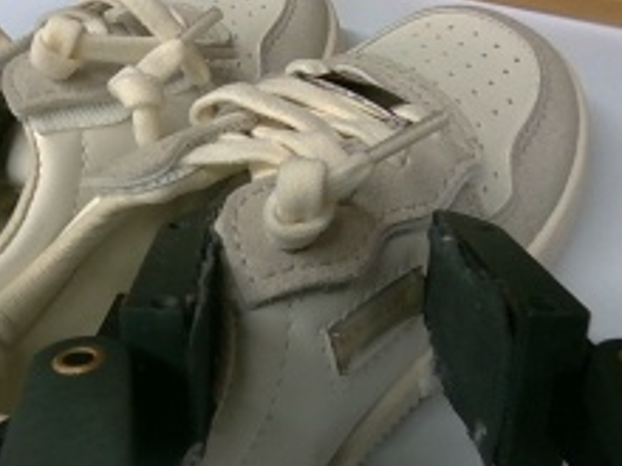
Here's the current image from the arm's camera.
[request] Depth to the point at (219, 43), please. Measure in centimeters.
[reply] 15.8
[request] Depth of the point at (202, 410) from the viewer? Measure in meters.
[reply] 0.075
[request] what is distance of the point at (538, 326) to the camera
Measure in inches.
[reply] 2.8
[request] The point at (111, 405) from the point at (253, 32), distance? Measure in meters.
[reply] 0.125
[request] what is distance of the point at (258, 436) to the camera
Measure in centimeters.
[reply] 8.5
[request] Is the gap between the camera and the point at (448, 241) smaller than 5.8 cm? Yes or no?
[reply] No.
